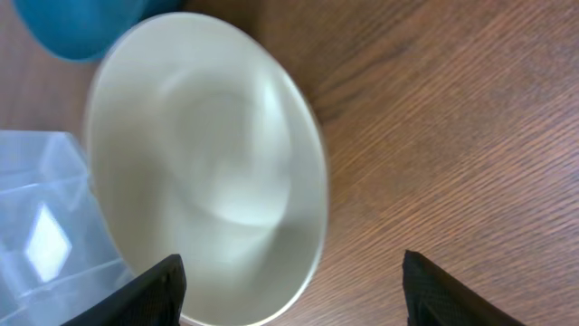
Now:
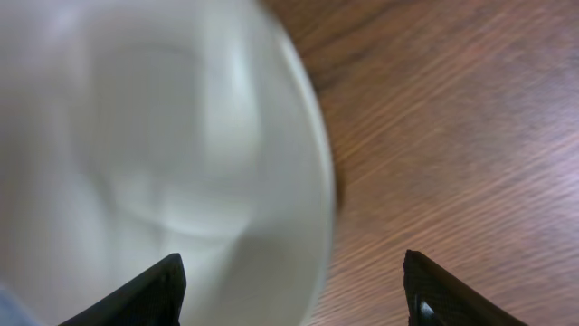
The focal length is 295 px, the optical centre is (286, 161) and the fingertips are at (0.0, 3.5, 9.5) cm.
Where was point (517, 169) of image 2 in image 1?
[469, 170]
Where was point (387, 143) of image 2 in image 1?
[377, 153]
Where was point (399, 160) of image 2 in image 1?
[386, 165]
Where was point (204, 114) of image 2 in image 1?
[250, 137]
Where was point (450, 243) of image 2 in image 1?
[428, 226]
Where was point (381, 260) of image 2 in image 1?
[379, 241]
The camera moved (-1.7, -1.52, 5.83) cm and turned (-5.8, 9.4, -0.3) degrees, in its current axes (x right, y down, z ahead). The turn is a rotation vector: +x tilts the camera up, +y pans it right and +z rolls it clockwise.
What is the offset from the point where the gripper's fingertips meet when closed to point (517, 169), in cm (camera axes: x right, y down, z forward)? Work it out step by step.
Match in image 1: (469, 170)
Lens distortion: small
With the camera's turn undone = (469, 170) rotated by (5.8, -9.4, 0.3) degrees = (408, 141)
Parallax in x = 408 - 517 = -109 px
Pixels from centre = 408 - 286 = 122 px
Depth = (focal length × move right - pixels from centre × move ahead) / parallax = (295 × (-1.7) - 122 × 5.83) / (-109) = (-501.5 - 711.26) / (-109) = -1212.76 / (-109) = 11.1 cm
Right of the camera = (x - centre x) × depth / focal length = (517 - 286) × 11.1 / 295 = 8.7 cm
Down from the camera = (y - centre y) × depth / focal length = (169 - 161) × 11.1 / 295 = 0.3 cm
Offset = (right, down, depth) - fingertips = (8.7, 0.3, 11.1) - (0.0, 3.5, 9.5) = (8.7, -3.2, 1.6) cm
Would the fingertips close on that exact spot? no
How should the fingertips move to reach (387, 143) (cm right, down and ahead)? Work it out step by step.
Match in image 1: (377, 153)
Lens distortion: small
With the camera's turn undone = (377, 153) rotated by (5.8, -9.4, 0.3) degrees = (327, 124)
Parallax in x = 327 - 387 = -60 px
Pixels from centre = 327 - 286 = 41 px
Depth = (focal length × move right - pixels from centre × move ahead) / parallax = (295 × (-1.7) - 41 × 5.83) / (-60) = (-501.5 - 239.03) / (-60) = -740.53 / (-60) = 12.3 cm
Right of the camera = (x - centre x) × depth / focal length = (387 - 286) × 12.3 / 295 = 4.2 cm
Down from the camera = (y - centre y) × depth / focal length = (143 - 161) × 12.3 / 295 = -0.8 cm
Offset = (right, down, depth) - fingertips = (4.2, -0.8, 12.3) - (0.0, 3.5, 9.5) = (4.2, -4.3, 2.8) cm
Would the fingertips close on that exact spot? no
